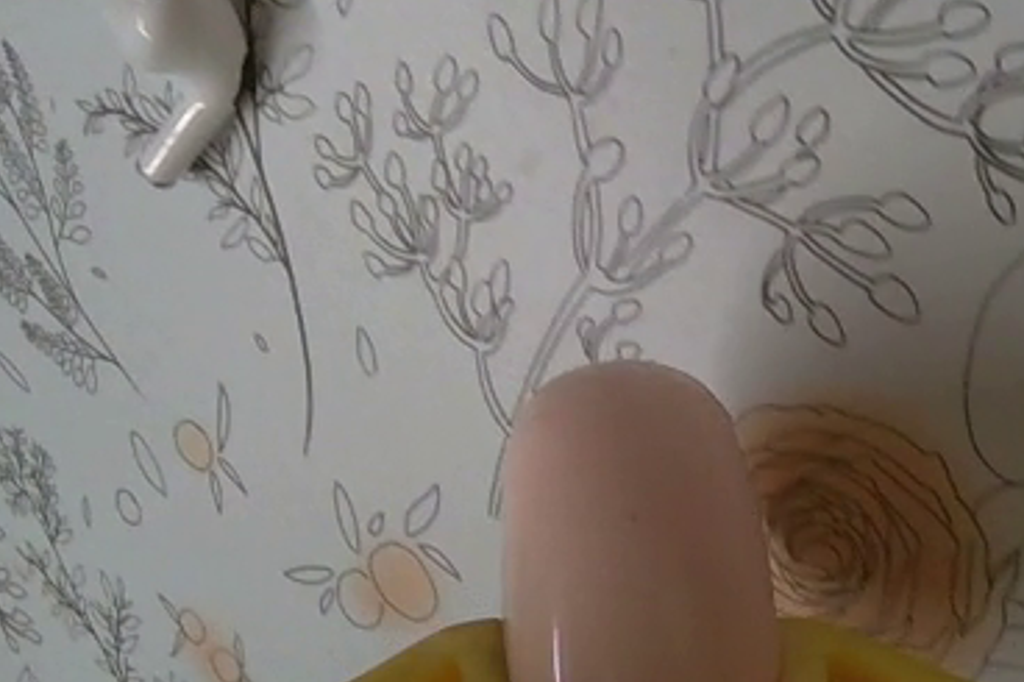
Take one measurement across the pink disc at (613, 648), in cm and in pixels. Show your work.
True size ≈ 2.0 cm
Edge pixels: (505, 648), (777, 648)
Size in pixels = 777 - 505 = 272 px
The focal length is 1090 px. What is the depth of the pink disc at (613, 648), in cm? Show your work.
Distance from the camera = focal length · true size / size in pixels = 1090 · 2.0 / 272 = 8.0 cm
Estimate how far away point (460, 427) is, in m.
0.15
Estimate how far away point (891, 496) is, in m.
0.12
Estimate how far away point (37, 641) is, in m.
0.21
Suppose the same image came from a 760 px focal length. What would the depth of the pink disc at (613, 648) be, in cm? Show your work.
Distance from the camera = focal length · true size / size in pixels = 760 · 2.0 / 272 = 5.6 cm
